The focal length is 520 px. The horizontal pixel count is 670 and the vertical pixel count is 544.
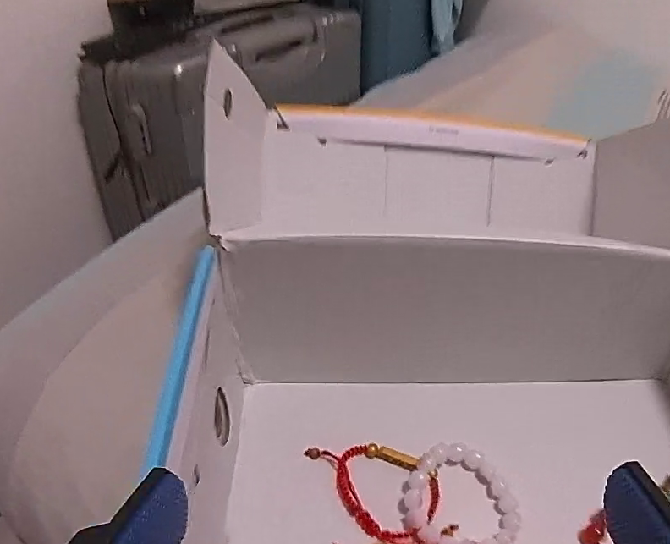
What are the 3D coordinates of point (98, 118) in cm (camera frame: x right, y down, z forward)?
(-36.3, -24.1, 71.6)

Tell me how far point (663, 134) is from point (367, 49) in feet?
2.202

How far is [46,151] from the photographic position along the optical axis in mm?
726

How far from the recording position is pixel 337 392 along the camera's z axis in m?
0.345

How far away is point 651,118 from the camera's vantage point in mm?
827

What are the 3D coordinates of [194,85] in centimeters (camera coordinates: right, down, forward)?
(-18.2, -24.1, 62.4)

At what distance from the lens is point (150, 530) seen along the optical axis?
0.287 ft

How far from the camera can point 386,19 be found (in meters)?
0.907

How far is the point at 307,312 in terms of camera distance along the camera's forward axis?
31.1cm

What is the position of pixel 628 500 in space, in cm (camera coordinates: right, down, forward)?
(5.9, 4.5, 8.6)

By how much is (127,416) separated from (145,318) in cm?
8.9

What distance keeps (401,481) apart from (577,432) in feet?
0.421

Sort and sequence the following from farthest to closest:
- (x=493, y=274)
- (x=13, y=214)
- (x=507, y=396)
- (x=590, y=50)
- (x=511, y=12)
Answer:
(x=511, y=12), (x=590, y=50), (x=13, y=214), (x=507, y=396), (x=493, y=274)

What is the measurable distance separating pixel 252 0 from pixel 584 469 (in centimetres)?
77.9

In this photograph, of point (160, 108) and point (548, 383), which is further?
point (160, 108)

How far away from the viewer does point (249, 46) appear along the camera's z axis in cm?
69.6

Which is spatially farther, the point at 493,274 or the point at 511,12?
the point at 511,12

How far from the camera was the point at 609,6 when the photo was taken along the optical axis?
39.47 inches

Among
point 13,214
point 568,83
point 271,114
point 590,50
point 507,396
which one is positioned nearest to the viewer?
point 507,396

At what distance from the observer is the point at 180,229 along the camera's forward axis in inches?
19.90

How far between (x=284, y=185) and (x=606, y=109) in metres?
0.679

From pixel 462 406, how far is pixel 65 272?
75.6cm

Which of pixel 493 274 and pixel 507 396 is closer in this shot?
pixel 493 274
